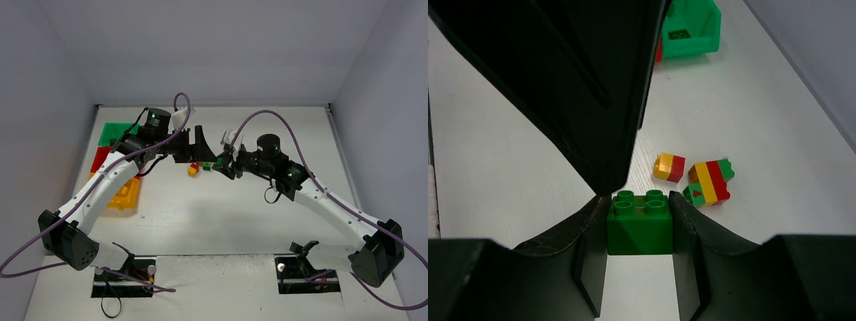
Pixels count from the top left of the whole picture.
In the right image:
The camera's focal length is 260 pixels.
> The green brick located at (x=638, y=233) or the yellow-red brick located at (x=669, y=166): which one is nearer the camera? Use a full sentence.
For the green brick located at (x=638, y=233) versus the yellow-red brick located at (x=669, y=166), closer to the camera is the green brick.
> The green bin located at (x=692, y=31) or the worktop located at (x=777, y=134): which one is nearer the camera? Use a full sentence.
For the green bin located at (x=692, y=31) versus the worktop located at (x=777, y=134), closer to the camera is the worktop.
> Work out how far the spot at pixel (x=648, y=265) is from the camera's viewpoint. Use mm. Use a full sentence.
From where the picture was taken, the spot at pixel (x=648, y=265) is about 364 mm away.
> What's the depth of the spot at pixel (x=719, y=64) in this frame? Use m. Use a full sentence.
The z-distance from the camera to the spot at pixel (x=719, y=64) is 0.543 m.
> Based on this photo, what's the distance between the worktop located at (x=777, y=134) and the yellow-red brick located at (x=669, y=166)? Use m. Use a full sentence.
The worktop located at (x=777, y=134) and the yellow-red brick located at (x=669, y=166) sit about 0.234 m from each other.
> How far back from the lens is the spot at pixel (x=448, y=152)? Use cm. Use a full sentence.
Seen from the camera, the spot at pixel (x=448, y=152) lies at a depth of 39.6 cm.
